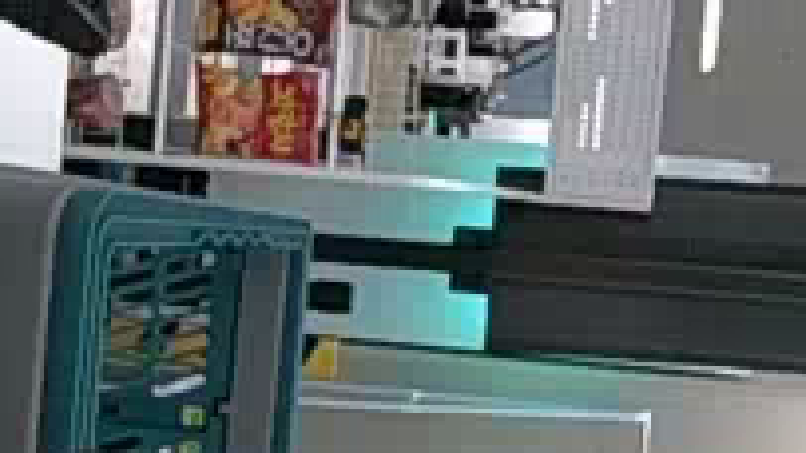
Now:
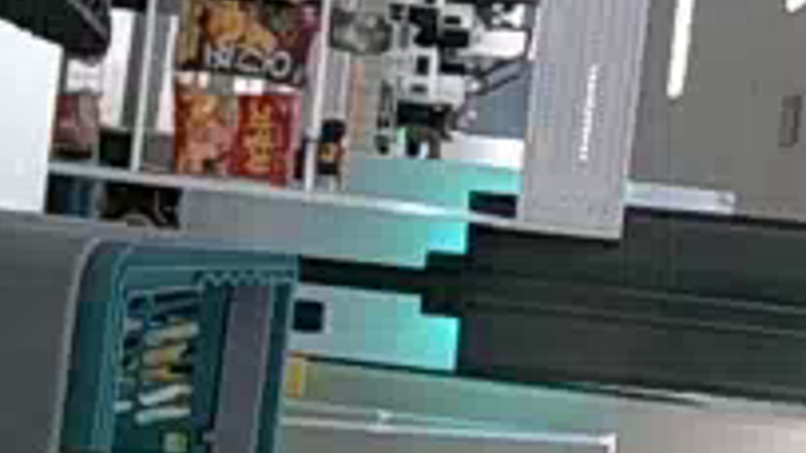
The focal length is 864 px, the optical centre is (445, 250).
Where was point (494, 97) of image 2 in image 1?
[523, 78]
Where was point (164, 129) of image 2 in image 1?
[189, 113]
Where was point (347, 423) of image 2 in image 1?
[379, 404]
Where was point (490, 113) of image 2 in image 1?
[519, 94]
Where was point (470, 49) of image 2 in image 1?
[498, 30]
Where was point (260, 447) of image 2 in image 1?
[277, 416]
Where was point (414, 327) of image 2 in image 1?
[445, 305]
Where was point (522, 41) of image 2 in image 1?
[550, 21]
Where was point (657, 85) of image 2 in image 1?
[687, 57]
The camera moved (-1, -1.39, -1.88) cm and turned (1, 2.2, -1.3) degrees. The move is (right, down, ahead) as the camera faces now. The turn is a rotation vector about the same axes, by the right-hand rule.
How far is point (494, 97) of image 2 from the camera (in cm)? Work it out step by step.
Match in image 1: (523, 78)
Lens distortion: small
Without the rotation = (523, 78) rotated by (-1, -2.2, 1.3) degrees = (493, 96)
Disparity in x = 493 − 494 = -1 px, too small to triangulate
Estimated depth ≈ 479.3 cm
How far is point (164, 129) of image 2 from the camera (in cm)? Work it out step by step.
Match in image 1: (189, 113)
Lens distortion: small
Without the rotation = (189, 113) rotated by (-1, -2.2, 1.3) degrees = (156, 121)
Disparity in x = 156 − 164 = -8 px, too small to triangulate
Estimated depth ≈ 158.6 cm
